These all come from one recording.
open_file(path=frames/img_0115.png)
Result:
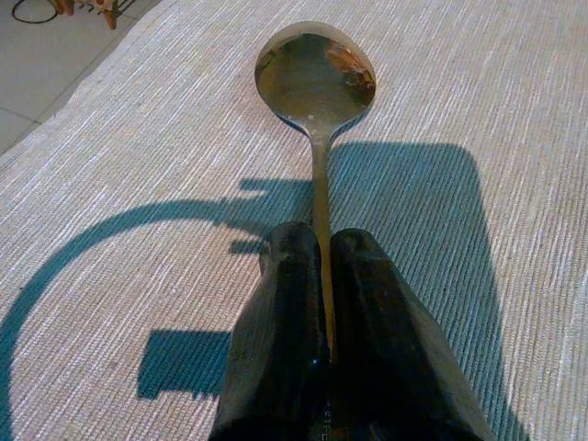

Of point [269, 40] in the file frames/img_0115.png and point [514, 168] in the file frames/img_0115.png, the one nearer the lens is point [514, 168] in the file frames/img_0115.png.
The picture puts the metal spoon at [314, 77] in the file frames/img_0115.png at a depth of 14.2 centimetres.
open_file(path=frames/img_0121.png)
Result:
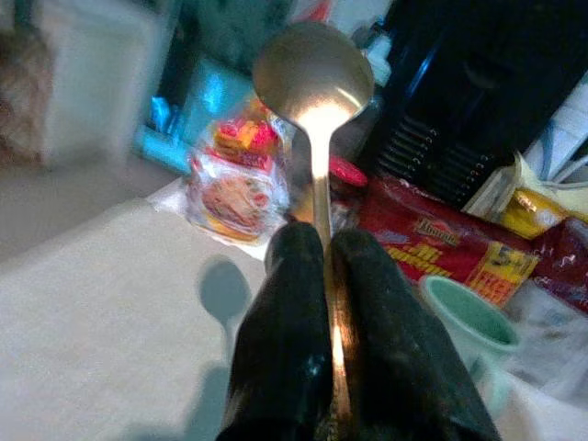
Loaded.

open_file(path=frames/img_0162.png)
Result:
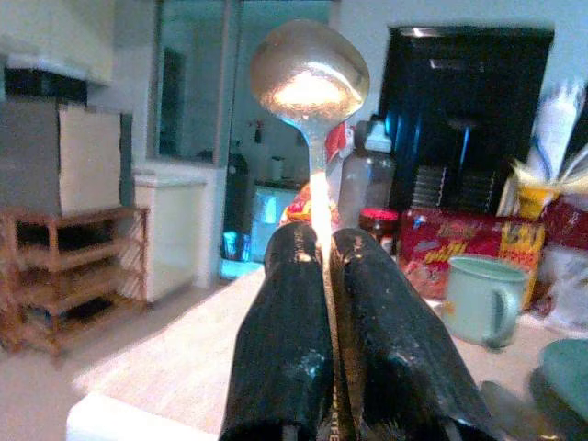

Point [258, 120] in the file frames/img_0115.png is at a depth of 13.3 centimetres.
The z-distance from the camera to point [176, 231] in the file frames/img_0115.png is 11.5 centimetres.
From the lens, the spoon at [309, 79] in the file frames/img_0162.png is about 12.7 centimetres away.
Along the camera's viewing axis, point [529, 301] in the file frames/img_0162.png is 48.4 centimetres out.
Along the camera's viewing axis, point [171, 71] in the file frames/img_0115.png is 14.9 centimetres out.
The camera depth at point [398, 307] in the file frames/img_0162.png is 6.3 centimetres.
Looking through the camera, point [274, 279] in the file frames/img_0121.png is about 7.2 centimetres away.
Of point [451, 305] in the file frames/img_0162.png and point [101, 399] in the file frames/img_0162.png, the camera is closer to point [101, 399] in the file frames/img_0162.png.
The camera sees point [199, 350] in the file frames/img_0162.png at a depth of 32.6 centimetres.
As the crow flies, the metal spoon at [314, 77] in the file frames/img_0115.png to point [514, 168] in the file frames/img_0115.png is 7.7 centimetres.
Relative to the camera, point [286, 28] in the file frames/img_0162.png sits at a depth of 13.2 centimetres.
